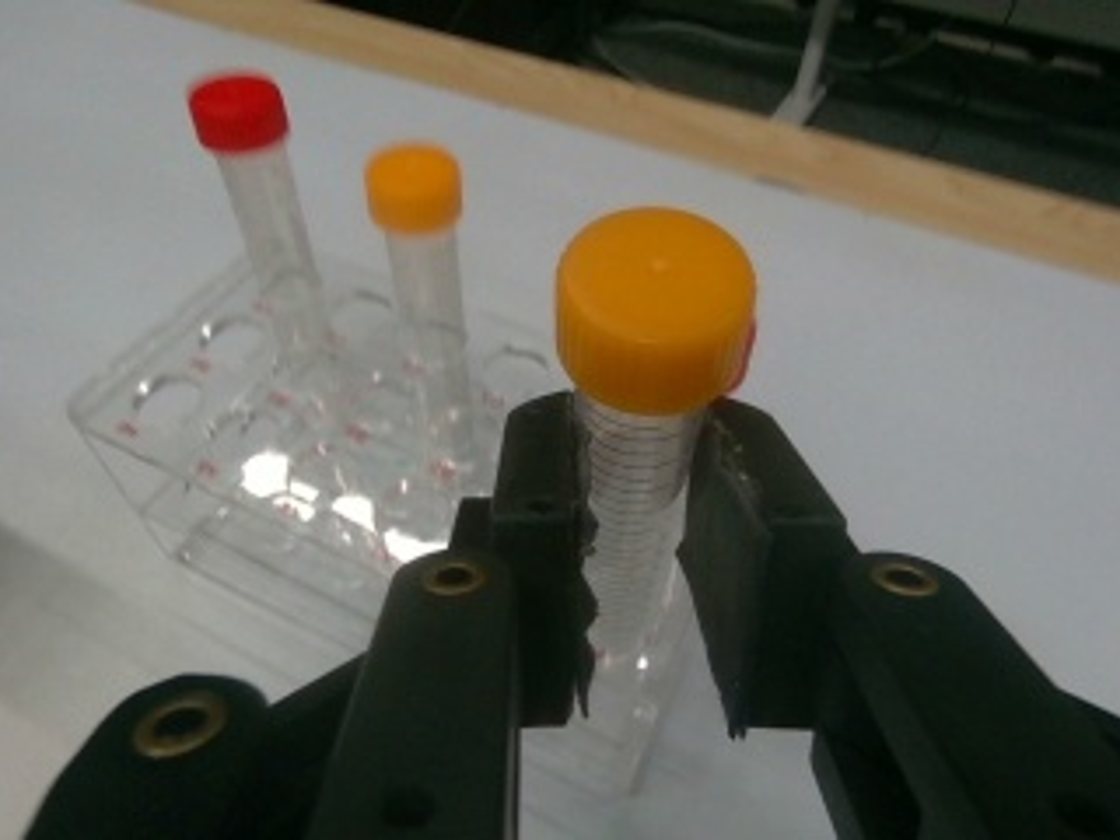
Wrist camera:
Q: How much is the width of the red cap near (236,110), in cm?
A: 2.0 cm.
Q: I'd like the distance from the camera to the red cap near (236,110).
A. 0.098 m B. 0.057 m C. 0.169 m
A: C.
